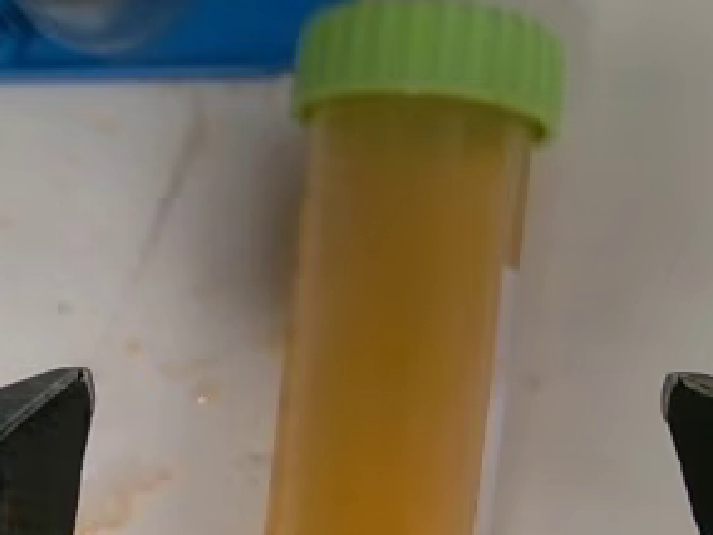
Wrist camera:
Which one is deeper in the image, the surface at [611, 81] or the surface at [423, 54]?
the surface at [611, 81]
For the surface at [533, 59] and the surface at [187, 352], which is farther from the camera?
the surface at [187, 352]
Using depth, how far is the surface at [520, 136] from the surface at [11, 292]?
86 millimeters
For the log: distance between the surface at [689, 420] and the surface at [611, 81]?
70 millimeters
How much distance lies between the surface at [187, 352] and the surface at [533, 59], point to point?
70 millimeters
